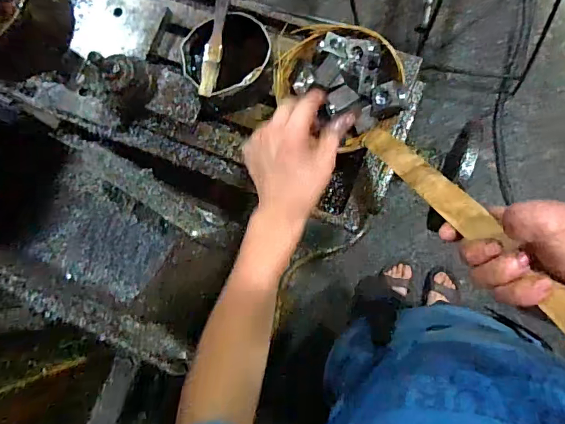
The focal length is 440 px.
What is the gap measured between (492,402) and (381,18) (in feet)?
4.736

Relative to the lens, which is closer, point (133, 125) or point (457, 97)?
point (133, 125)

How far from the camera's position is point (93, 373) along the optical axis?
2.276 feet

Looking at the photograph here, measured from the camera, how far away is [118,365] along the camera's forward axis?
73.5cm

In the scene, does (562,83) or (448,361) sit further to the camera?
(562,83)

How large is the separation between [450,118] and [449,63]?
0.193 meters

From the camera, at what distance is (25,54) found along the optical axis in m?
0.439

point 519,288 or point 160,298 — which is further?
point 160,298

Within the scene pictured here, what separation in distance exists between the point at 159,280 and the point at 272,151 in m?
0.268

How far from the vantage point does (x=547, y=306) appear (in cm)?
26.1

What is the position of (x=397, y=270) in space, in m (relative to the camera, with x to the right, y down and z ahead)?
(0.360, 0.179, 1.355)

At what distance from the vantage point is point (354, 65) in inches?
18.01

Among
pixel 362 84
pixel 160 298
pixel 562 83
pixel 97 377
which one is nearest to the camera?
pixel 362 84

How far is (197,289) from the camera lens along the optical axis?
0.578 meters

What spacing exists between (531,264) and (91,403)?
0.654 m

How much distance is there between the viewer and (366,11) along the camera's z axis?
1.472 meters

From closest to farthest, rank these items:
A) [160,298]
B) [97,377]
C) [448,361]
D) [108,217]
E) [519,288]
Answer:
[519,288] → [448,361] → [160,298] → [97,377] → [108,217]

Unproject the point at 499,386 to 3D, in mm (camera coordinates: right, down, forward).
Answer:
(161, 128, 324)

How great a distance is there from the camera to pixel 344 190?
0.571 meters

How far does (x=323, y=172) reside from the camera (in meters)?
0.399

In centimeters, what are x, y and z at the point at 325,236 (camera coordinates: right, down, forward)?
(14.3, 7.6, 142.3)

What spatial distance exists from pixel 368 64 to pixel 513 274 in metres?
0.275

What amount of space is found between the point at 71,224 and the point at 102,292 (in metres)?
0.138
